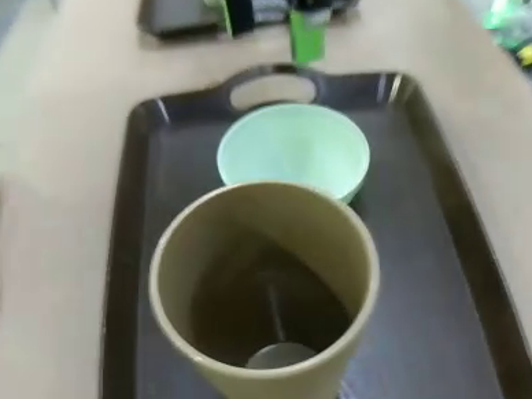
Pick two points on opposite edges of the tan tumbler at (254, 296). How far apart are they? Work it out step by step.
Physical span ≈ 8.7 cm
Edges: (154, 257), (360, 339)
Apparent span = √((360 - 154)² + (339 - 257)²) = 222 px
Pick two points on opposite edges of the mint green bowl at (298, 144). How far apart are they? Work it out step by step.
Physical span ≈ 11.4 cm
Edges: (224, 137), (369, 159)
Apparent span = √((369 - 224)² + (159 - 137)²) = 147 px
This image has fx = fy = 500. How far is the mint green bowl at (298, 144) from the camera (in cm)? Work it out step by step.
Distance = focal length · physical span / apparent span = 500 · 11.4 / 147 = 38.8 cm
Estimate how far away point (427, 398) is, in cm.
31.9
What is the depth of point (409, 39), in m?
0.553
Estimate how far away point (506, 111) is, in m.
0.481
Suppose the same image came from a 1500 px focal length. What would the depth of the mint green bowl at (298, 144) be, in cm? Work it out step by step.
Distance = focal length · physical span / apparent span = 1500 · 11.4 / 147 = 116.3 cm
